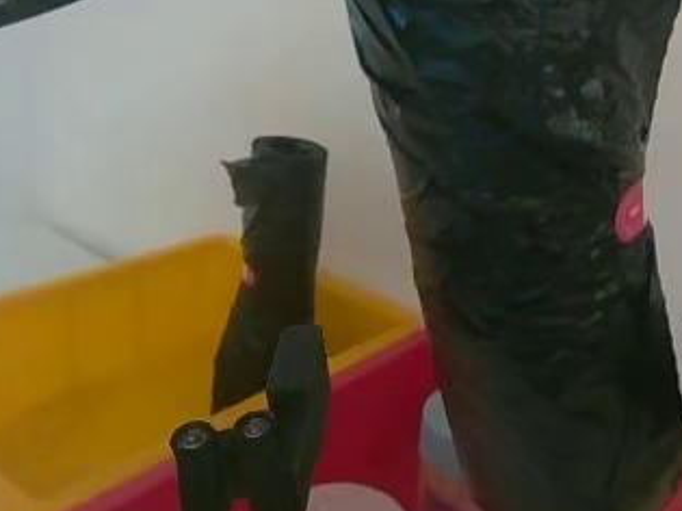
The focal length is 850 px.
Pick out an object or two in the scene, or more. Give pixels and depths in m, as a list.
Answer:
- garbage bag [503,122]: 0.120 m

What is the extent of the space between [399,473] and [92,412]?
0.177 m

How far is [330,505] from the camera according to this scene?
0.318 meters

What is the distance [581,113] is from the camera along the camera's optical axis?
11.8cm

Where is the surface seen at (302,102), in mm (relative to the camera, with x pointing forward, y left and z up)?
(527, 23, 94)

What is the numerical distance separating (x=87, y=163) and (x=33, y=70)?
0.314ft

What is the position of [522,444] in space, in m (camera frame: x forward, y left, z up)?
(0.151, -0.032, -0.034)

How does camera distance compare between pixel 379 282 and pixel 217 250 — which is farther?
pixel 217 250

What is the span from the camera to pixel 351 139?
50.6cm

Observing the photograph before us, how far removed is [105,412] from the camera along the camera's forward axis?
1.671 ft

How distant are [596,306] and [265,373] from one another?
36.2 centimetres

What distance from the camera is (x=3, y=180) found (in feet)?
2.654

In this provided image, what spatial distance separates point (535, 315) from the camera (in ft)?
0.447

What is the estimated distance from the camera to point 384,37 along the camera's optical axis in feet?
0.407

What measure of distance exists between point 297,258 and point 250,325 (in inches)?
1.83

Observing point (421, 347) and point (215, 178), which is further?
point (215, 178)

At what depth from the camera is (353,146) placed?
50.6 centimetres

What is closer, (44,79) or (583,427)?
(583,427)
